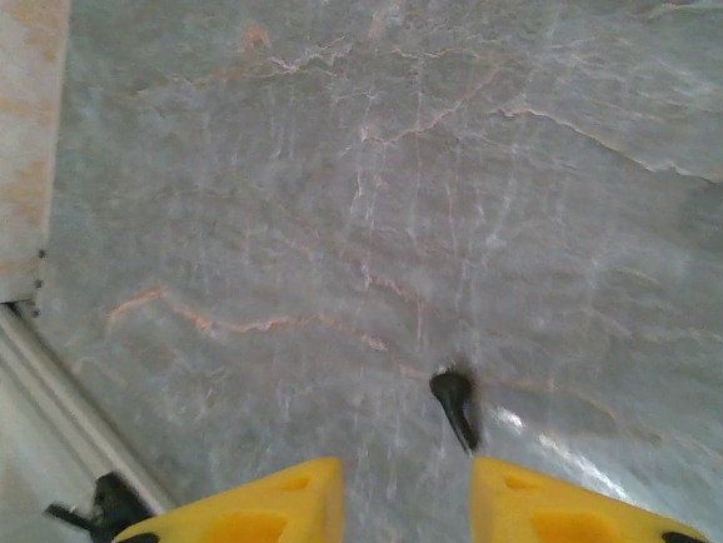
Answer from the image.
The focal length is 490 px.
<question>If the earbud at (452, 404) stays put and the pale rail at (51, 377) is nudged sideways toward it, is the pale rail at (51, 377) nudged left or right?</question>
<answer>right</answer>
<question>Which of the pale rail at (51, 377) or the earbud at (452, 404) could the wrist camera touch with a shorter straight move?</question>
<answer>the earbud</answer>
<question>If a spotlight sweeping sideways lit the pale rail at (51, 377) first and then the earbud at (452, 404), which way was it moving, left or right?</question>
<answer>right</answer>
